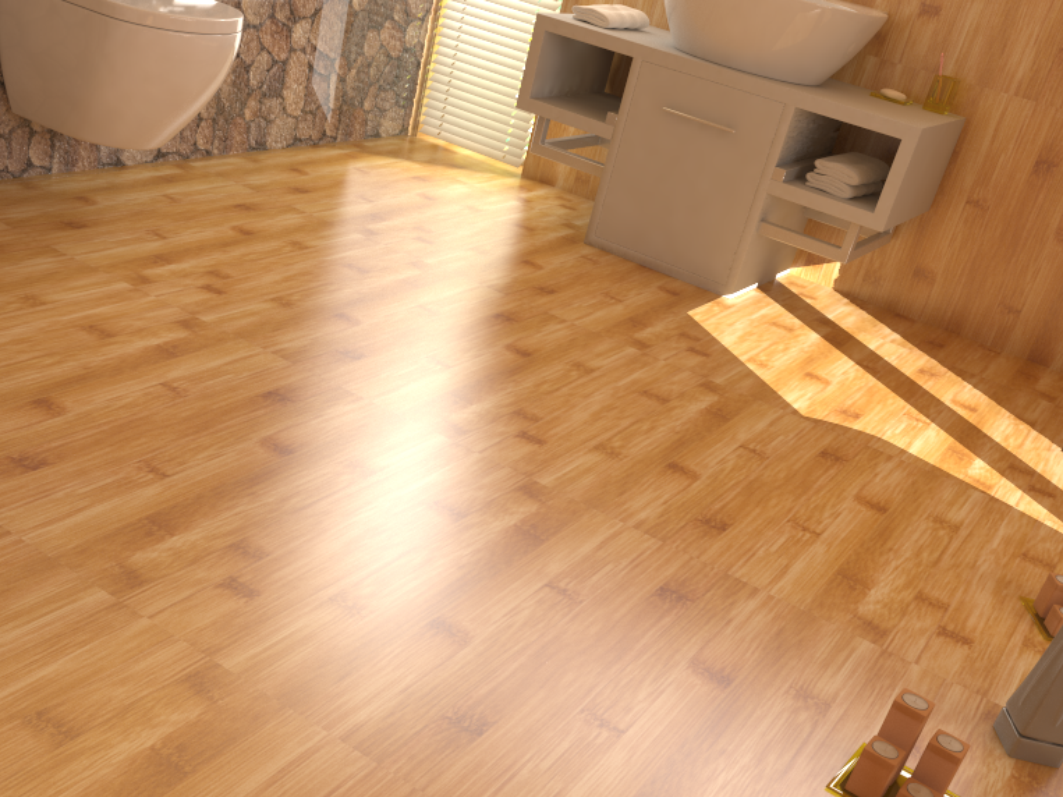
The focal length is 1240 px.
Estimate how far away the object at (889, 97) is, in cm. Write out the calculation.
Opposite edges: (871, 91), (912, 102)
Actual size ≈ 11.8 cm
Size in the image = √((912 - 871)² + (102 - 91)²) = 42 px
Distance = focal length × actual size / size in the image = 1240 × 11.8 / 42 = 348.4 cm
